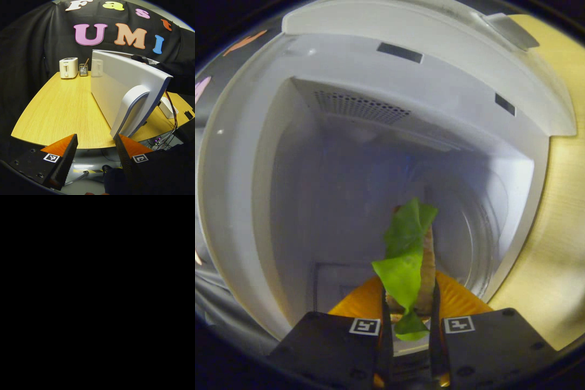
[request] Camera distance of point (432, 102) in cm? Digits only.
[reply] 8.4
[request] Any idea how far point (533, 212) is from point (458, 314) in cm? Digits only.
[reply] 12.6
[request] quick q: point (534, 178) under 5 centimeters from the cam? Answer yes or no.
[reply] No
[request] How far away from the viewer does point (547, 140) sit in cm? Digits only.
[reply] 10.8
